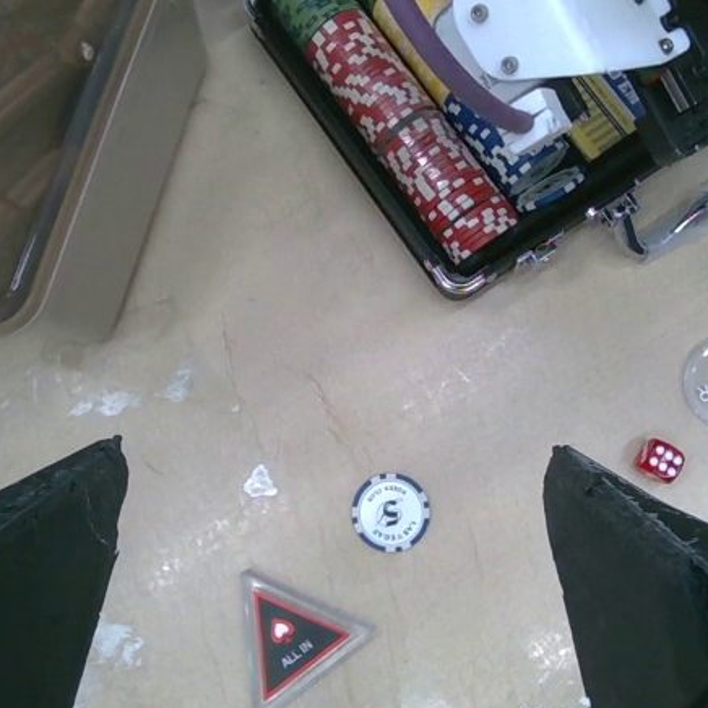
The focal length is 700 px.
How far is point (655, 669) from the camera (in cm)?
9.1
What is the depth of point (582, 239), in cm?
38.2
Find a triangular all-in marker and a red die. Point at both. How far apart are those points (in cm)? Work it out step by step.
Triangular all-in marker: at (307, 637), depth ≈ 34.6 cm
Red die: at (661, 458), depth ≈ 34.9 cm
Offset across the image ≈ 19.8 cm
Depth offset = 34.9 − 34.6 = 0.3 cm
Total distance = √(offset across the image² + depth offset²) = √(19.8² + 0.3²) = 19.8 cm
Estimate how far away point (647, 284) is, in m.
0.377
